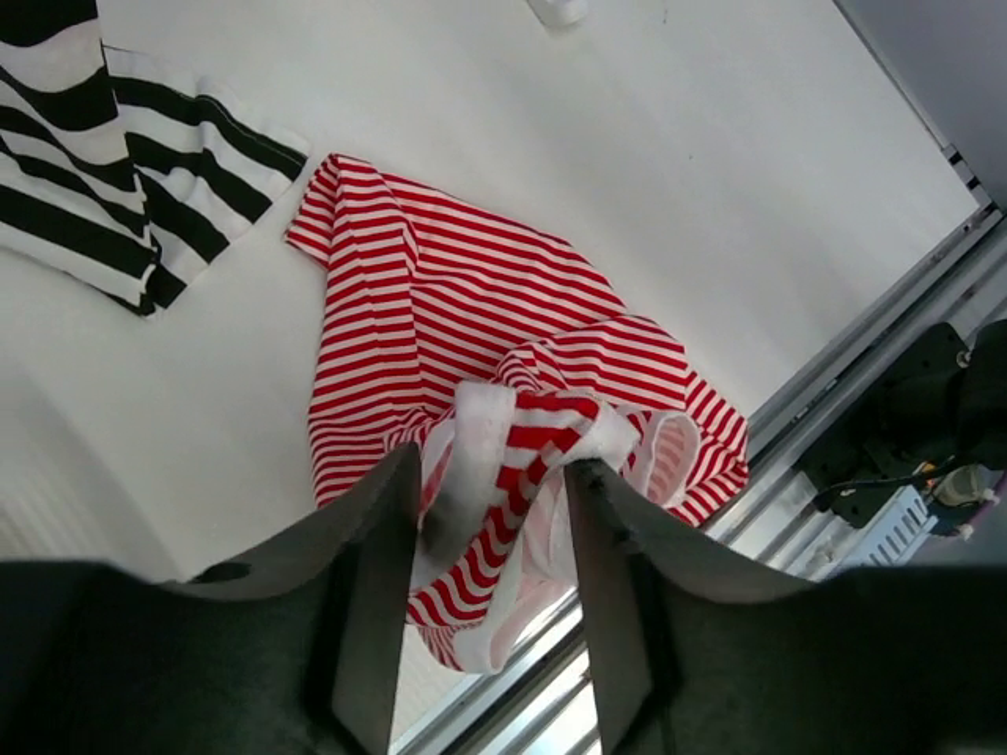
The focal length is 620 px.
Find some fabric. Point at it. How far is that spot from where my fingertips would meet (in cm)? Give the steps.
Where the fingertips would meet: at (497, 463), depth ≈ 14.9 cm
Fabric: at (477, 342), depth ≈ 40.0 cm
Ahead = object depth - fingertip depth = 40.0 - 14.9 = 25.1 cm
Right of the fingertips ≈ -1.6 cm
Down from the fingertips ≈ -4.6 cm
Distance = sqrt(ahead^2 + right^2 + down^2) = sqrt(25.1^2 + (-1.6)^2 + (-4.6)^2) = 25.6 cm
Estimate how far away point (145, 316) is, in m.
0.364
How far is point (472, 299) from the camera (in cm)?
40.4
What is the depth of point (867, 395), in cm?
48.3
